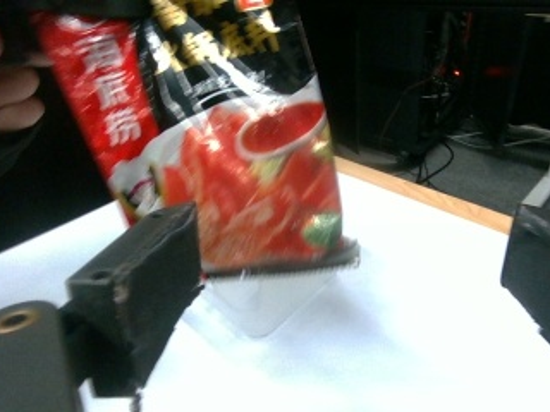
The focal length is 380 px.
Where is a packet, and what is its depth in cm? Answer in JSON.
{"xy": [189, 84], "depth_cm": 19.8}
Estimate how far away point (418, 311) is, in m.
0.374
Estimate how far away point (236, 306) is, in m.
0.331
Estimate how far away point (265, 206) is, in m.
0.206
